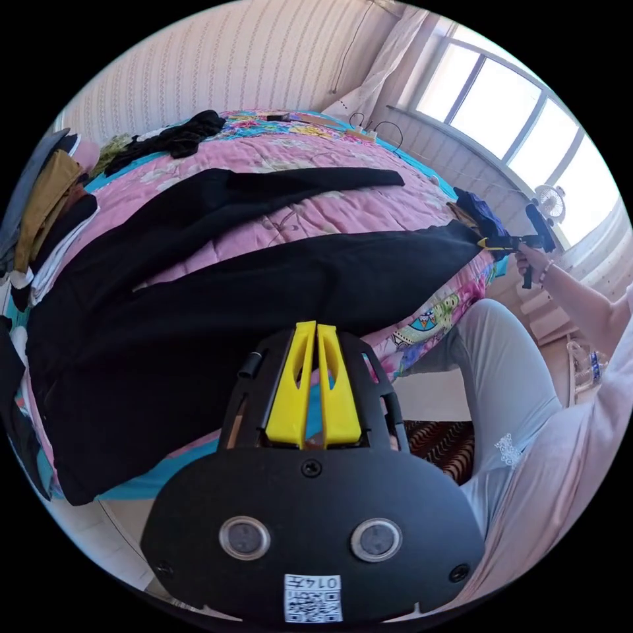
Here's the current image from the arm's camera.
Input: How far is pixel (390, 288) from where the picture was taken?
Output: 25.0 centimetres or so.
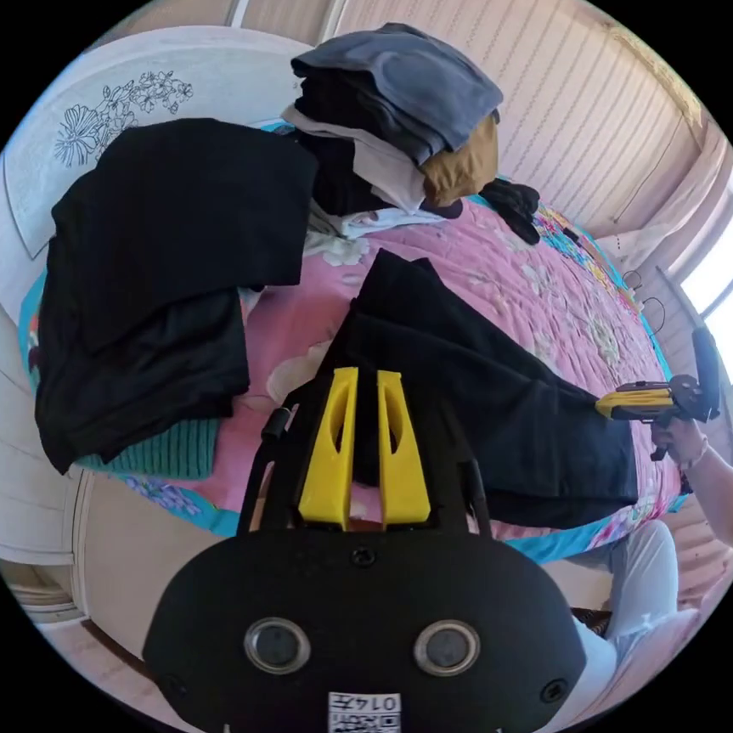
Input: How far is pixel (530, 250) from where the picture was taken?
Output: 53.8 centimetres or so.
